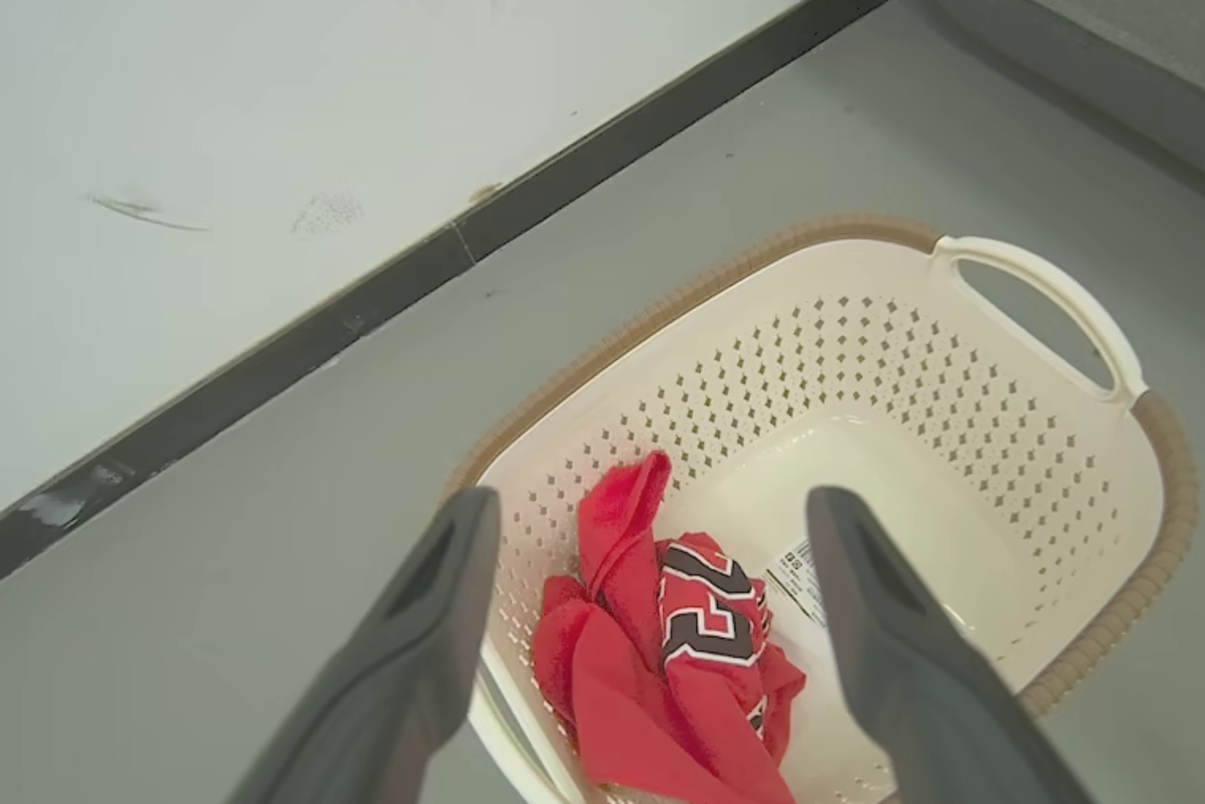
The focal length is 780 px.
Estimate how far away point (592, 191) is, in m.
0.660
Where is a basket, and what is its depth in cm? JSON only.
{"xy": [830, 368], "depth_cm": 47.9}
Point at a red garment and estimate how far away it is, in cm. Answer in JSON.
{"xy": [666, 681], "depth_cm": 35.8}
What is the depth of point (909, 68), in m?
0.682
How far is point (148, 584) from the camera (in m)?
0.531
